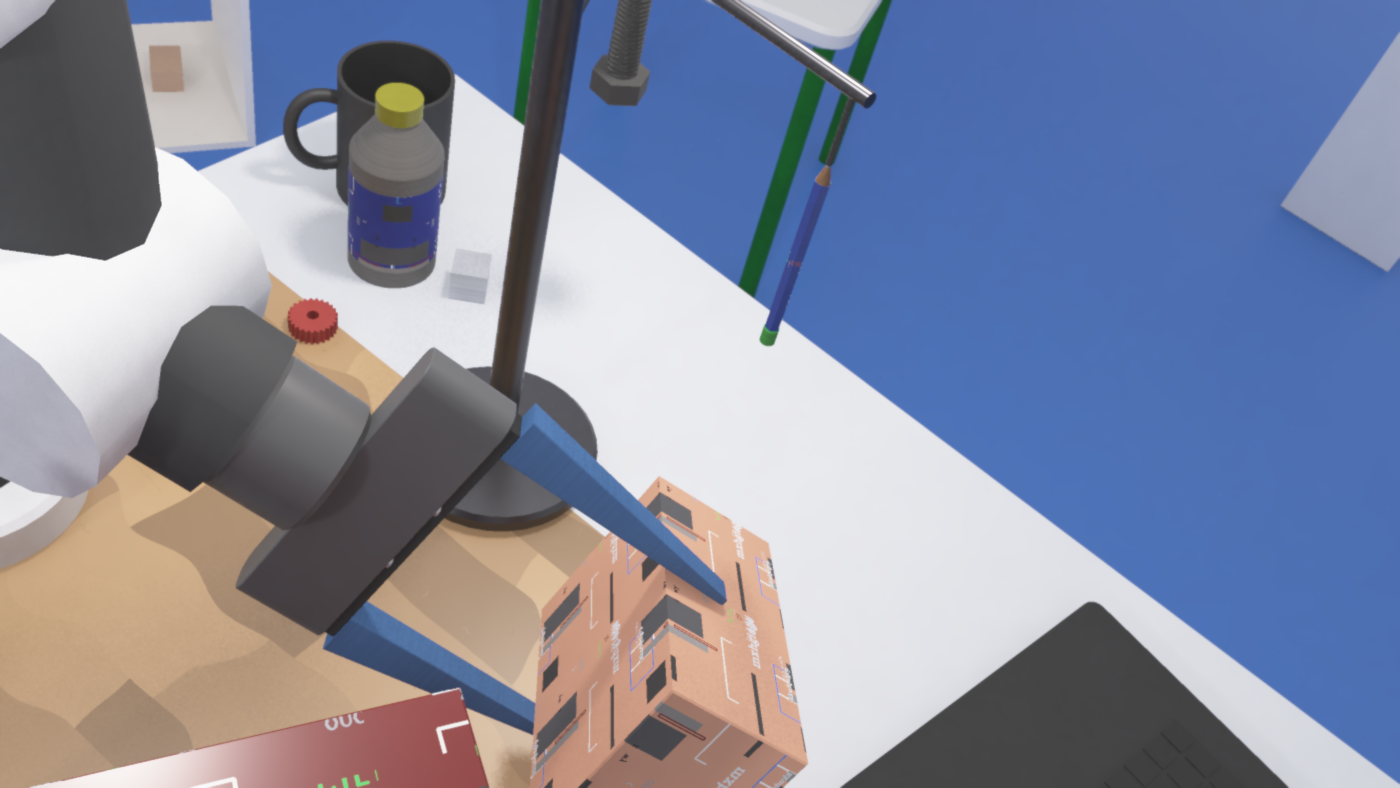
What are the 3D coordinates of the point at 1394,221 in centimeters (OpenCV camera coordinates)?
(117.7, -29.2, 226.4)

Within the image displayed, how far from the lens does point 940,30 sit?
254.6 centimetres

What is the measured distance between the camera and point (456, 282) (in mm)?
926

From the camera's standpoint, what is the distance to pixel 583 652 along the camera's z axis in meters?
0.617

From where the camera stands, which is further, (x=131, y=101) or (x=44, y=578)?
(x=44, y=578)

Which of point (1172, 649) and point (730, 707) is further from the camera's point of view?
point (1172, 649)

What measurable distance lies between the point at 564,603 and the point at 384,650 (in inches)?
4.20

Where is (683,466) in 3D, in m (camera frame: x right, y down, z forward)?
(-0.011, 0.048, 0.881)

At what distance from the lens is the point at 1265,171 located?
2453 mm

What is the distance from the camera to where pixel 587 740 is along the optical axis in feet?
1.846

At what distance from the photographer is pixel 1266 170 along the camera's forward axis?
2.456 meters

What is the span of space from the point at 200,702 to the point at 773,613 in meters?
0.315

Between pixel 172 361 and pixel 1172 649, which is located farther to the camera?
pixel 1172 649

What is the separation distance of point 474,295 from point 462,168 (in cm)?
14.6

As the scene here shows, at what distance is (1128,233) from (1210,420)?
40.9 centimetres

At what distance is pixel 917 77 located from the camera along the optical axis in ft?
7.943

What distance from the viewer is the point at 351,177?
2.886 feet
